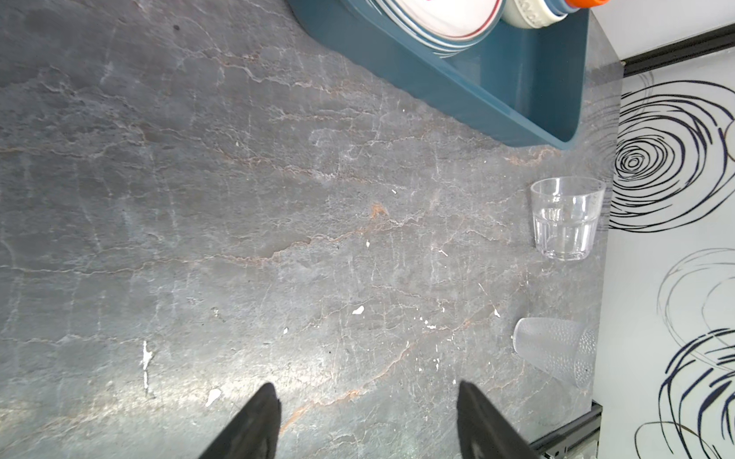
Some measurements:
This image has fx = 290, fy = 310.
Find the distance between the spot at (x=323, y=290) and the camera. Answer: 23.3 centimetres
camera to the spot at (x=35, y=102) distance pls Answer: 14.0 centimetres
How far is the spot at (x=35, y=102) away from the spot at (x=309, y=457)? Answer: 26.6 centimetres
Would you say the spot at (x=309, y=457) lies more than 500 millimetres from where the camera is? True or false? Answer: false
